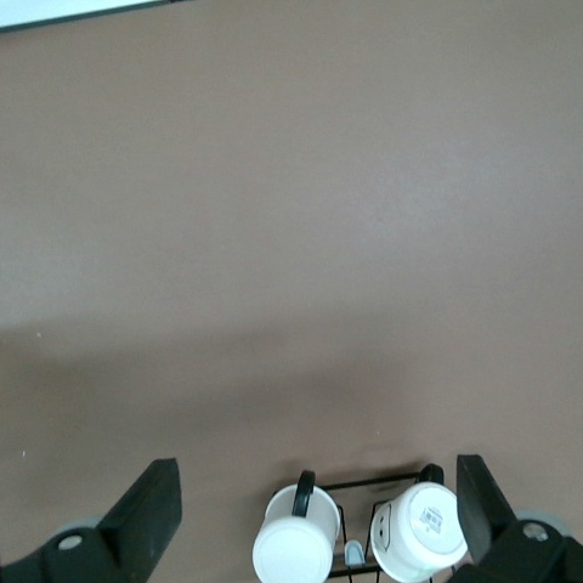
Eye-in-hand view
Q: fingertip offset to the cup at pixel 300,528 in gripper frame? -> 0.039 m to the left, 0.228 m down and 0.309 m forward
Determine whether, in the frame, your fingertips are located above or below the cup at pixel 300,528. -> above
